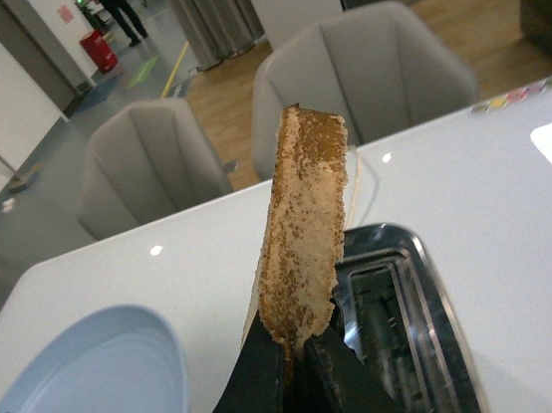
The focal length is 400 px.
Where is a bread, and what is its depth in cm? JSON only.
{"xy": [296, 278], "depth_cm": 8.5}
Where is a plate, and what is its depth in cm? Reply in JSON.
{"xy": [108, 384], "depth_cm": 29.9}
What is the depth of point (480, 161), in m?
0.619
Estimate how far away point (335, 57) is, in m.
0.896
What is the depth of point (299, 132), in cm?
9.9
